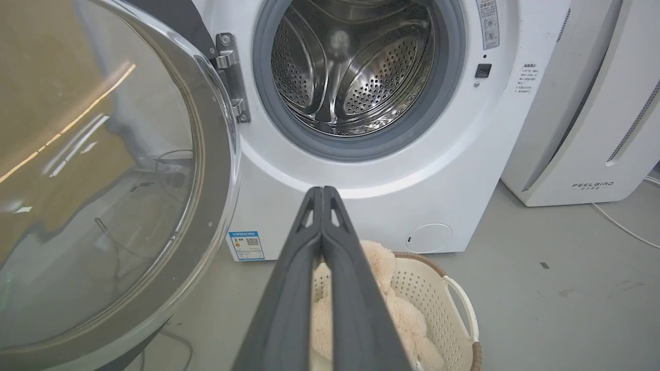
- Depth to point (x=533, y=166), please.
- 760 millimeters
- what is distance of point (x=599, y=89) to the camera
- 555 millimeters
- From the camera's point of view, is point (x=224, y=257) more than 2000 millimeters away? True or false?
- false
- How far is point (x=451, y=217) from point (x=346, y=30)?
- 559 millimeters
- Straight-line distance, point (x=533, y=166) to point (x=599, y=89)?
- 269 millimeters
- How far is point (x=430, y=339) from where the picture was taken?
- 446 millimeters
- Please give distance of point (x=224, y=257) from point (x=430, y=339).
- 546 millimeters
